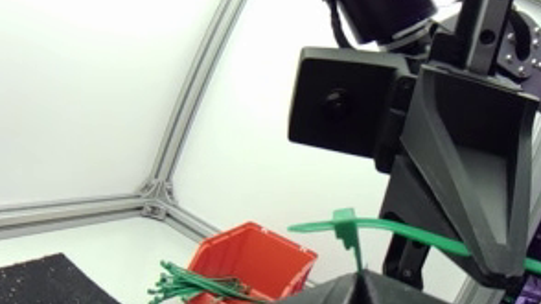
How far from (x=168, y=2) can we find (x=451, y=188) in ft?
2.530

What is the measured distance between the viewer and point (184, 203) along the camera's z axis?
3.131 feet

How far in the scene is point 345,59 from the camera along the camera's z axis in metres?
0.183

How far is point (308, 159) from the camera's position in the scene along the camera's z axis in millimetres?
848

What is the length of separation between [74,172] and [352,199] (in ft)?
1.788

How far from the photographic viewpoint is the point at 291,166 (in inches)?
33.86

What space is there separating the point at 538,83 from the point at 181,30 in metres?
0.741

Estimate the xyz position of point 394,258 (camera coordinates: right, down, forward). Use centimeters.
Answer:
(6.3, 5.6, 20.4)

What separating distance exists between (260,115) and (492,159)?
0.767m

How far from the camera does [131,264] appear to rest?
68.1cm

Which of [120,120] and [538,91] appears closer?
[538,91]

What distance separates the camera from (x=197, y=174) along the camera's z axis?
0.942 m

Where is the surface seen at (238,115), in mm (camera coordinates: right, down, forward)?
(-71, -80, 908)

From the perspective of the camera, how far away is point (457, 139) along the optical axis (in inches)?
5.52

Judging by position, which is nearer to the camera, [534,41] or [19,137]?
[534,41]

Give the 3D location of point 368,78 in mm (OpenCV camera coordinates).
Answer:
(44, -34, 183)

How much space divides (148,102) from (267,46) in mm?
281

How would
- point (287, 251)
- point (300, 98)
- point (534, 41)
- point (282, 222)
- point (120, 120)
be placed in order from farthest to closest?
point (282, 222)
point (120, 120)
point (287, 251)
point (534, 41)
point (300, 98)

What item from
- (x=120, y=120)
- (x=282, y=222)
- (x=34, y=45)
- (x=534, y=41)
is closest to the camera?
(x=534, y=41)

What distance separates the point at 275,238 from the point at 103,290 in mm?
323

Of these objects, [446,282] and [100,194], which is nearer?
[446,282]

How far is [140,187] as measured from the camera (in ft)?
3.070

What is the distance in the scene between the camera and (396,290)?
0.269 feet
